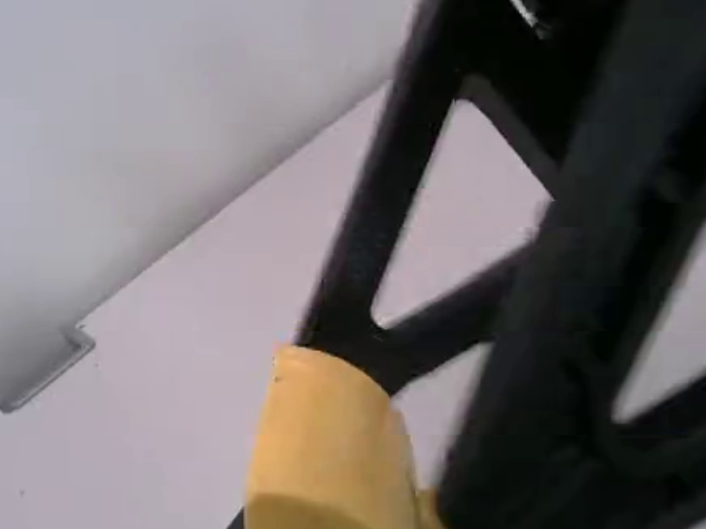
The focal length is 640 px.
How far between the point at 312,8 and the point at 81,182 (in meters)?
0.24

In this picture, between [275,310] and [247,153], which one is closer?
[275,310]

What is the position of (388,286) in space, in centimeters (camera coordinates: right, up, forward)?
(2.3, -1.4, 40.1)

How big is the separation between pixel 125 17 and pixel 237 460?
28.9 cm

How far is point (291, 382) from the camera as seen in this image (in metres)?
0.08

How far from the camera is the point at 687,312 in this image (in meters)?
0.34

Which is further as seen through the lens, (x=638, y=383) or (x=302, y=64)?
(x=302, y=64)

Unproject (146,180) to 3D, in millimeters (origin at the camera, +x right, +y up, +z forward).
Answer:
(-150, 60, 465)

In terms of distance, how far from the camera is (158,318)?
0.42 m

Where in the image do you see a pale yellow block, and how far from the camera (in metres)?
[336, 524], 0.062 metres

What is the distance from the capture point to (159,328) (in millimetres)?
412

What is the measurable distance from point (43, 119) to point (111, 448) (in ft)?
0.67

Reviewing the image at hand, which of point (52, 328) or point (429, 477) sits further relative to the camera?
point (52, 328)

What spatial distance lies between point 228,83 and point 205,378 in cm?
23.8

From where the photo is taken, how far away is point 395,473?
0.07m

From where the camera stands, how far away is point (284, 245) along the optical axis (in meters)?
0.45

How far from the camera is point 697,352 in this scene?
31.9 centimetres

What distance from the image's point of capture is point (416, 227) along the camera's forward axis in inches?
17.28
